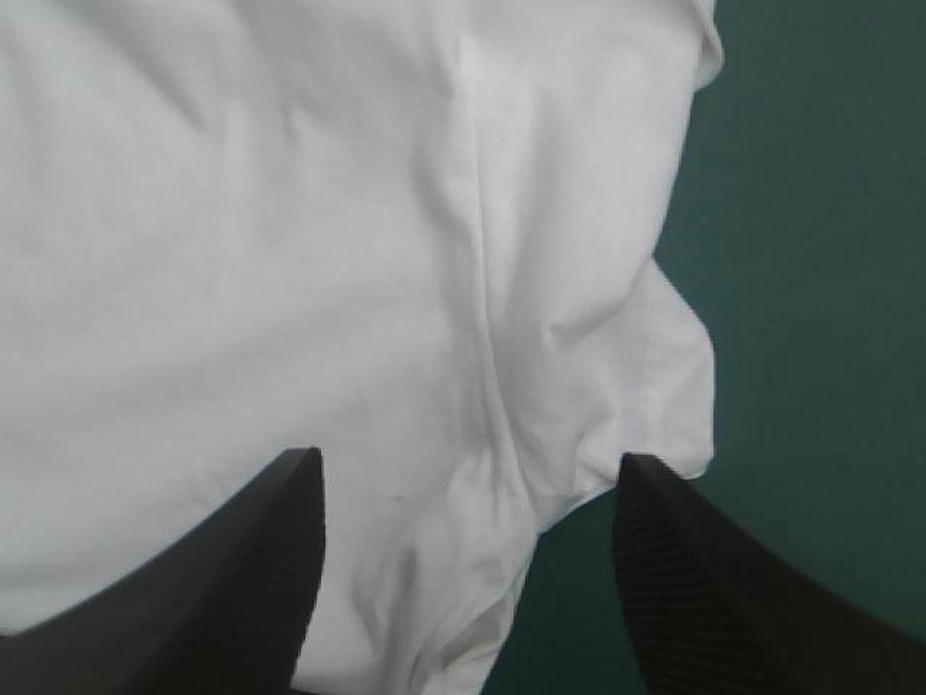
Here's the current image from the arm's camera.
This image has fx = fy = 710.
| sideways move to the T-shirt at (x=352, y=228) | 3.9 centimeters to the left |
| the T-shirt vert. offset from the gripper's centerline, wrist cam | 1.4 centimeters up |
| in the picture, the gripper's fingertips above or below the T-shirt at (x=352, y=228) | below |
